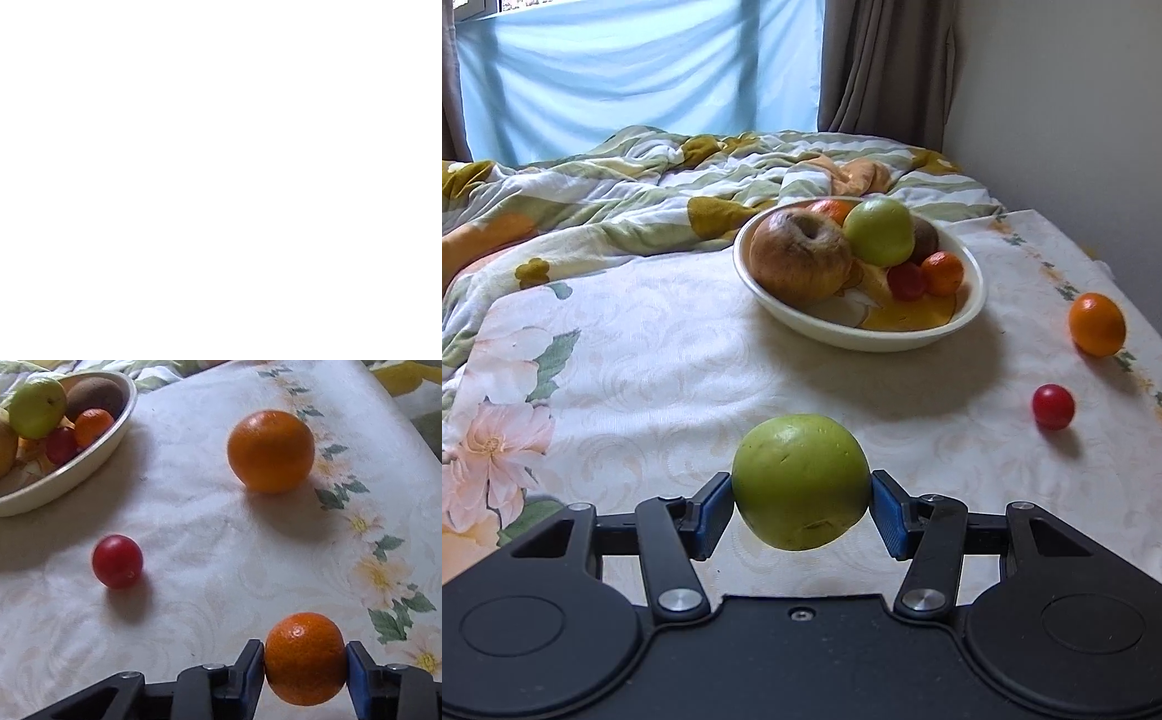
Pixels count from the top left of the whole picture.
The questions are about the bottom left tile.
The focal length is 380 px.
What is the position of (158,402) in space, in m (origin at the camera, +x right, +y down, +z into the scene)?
(-0.065, -0.133, 0.359)

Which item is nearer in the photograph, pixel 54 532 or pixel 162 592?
pixel 162 592

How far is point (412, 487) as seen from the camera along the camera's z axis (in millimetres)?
231

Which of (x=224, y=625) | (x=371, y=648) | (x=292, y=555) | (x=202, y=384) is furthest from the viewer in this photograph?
(x=202, y=384)

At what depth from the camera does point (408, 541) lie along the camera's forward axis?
20.9cm

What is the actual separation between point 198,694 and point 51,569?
190 mm

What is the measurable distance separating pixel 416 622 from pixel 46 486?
0.810ft

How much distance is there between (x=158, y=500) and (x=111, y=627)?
96 millimetres

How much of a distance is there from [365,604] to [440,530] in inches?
2.74

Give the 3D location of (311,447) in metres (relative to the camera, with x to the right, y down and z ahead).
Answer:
(0.055, -0.058, 0.232)

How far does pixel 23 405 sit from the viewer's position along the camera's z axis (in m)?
0.28

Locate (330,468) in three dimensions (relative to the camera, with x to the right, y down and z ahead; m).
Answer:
(0.076, -0.051, 0.262)

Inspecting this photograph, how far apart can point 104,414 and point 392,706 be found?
0.28 metres

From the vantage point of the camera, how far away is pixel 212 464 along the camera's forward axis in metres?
0.28

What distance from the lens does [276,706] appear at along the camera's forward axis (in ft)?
0.54

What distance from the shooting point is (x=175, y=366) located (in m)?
0.71

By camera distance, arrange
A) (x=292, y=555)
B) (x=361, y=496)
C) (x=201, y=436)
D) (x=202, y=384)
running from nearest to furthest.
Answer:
(x=292, y=555) < (x=361, y=496) < (x=201, y=436) < (x=202, y=384)

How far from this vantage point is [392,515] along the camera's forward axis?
22.4cm

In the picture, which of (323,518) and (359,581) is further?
(323,518)

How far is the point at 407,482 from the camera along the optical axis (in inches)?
9.27

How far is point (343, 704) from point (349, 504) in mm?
129

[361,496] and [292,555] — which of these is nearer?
[292,555]

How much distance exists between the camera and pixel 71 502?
0.28 m
